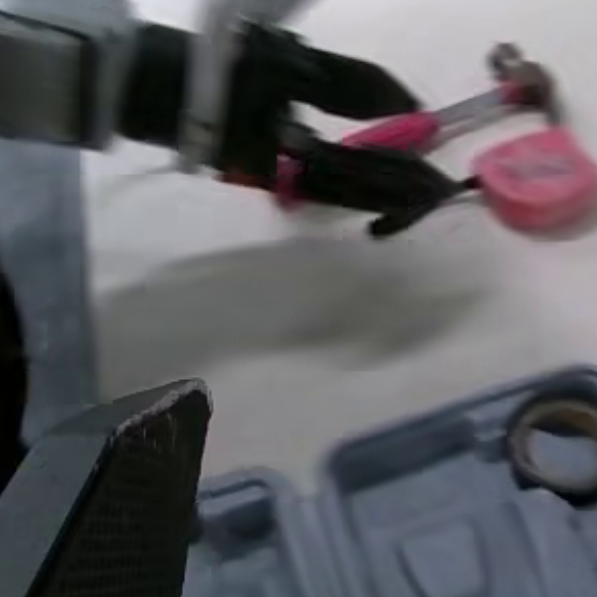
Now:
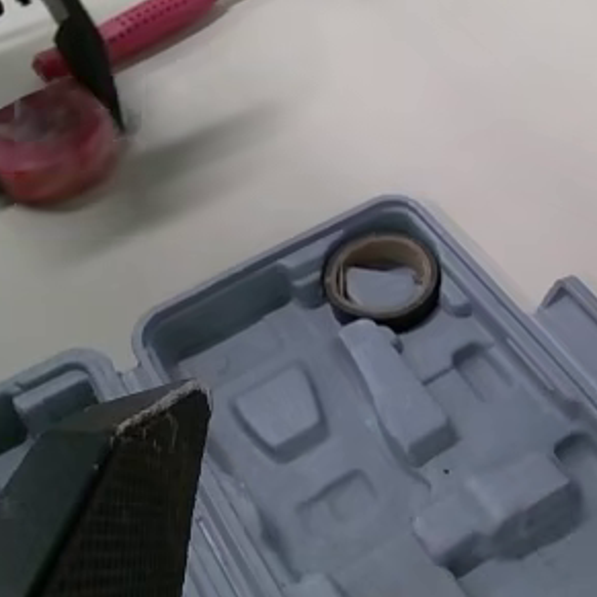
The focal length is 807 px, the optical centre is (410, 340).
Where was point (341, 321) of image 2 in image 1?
[519, 484]
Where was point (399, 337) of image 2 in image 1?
[576, 512]
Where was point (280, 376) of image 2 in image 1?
[449, 529]
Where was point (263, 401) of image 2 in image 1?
[430, 551]
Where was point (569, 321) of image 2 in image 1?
out of view
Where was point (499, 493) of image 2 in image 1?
out of view
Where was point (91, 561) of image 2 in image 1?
on the gripper
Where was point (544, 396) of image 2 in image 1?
out of view
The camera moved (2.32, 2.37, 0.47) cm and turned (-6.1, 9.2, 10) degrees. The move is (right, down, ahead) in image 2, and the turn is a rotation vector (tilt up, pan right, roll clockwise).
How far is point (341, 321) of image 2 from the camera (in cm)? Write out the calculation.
Same point in image 1: (519, 484)
Lens distortion: small
Corrected for the turn = (519, 484) rotated by (6.1, -9.2, -10) degrees = (404, 386)
Disparity in y = 386 - 321 = 65 px
Pixels from centre = 386 - 340 = 46 px
Depth = (focal length * move down - pixels from centre * move ahead) / disparity = (807 * 2.37 - 46 * 0.47) / 65 = (1912.59 - 21.62) / 65 = 1890.97 / 65 = 29.1 cm
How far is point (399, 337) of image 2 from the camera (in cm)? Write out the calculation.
Same point in image 1: (576, 512)
Lens distortion: small
Corrected for the turn = (576, 512) rotated by (6.1, -9.2, -10) degrees = (462, 402)
Disparity in y = 402 - 337 = 65 px
Pixels from centre = 402 - 340 = 62 px
Depth = (focal length * move down - pixels from centre * move ahead) / disparity = (807 * 2.37 - 62 * 0.47) / 65 = (1912.59 - 29.14) / 65 = 1883.45 / 65 = 29.0 cm
